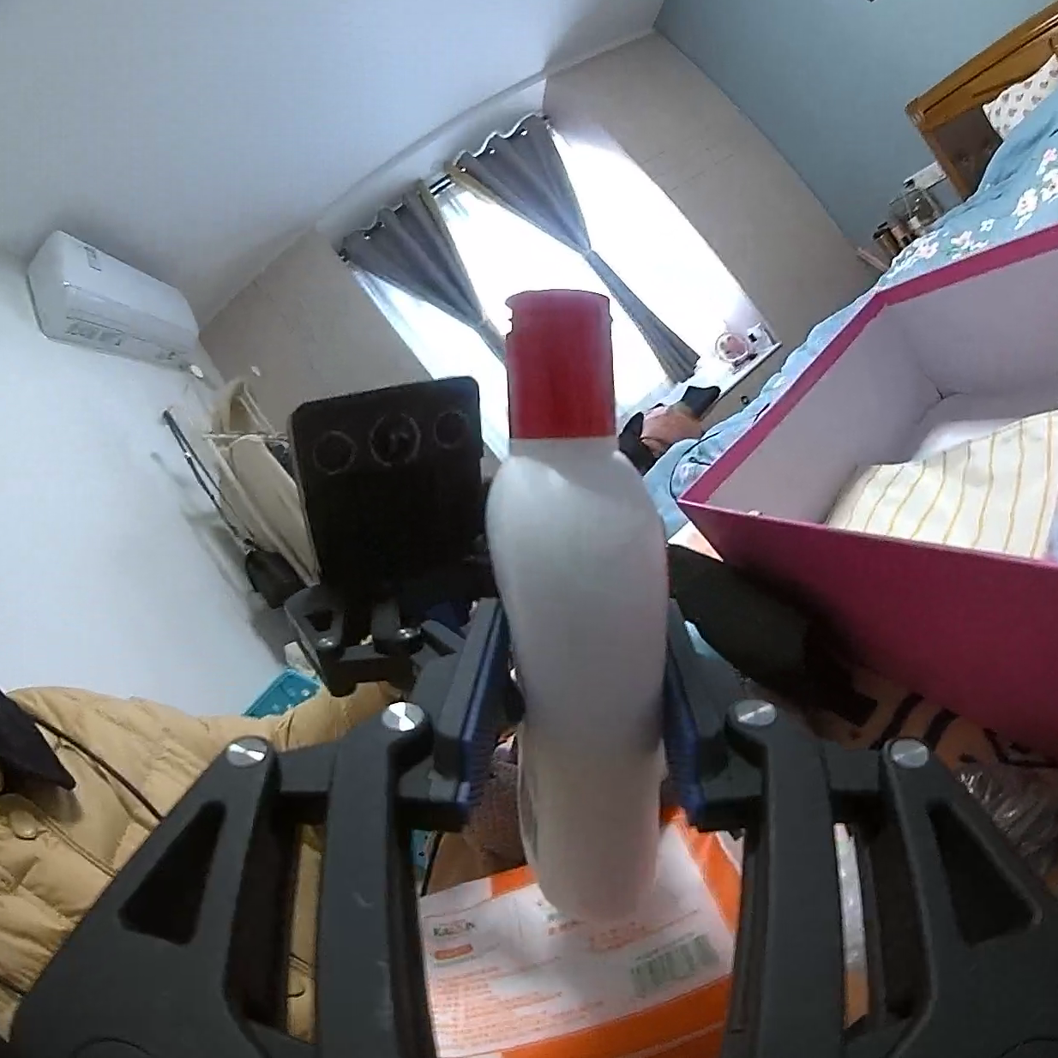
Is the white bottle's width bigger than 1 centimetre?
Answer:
Yes
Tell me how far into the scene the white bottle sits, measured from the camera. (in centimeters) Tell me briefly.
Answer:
The white bottle is at a depth of 8.7 centimetres.
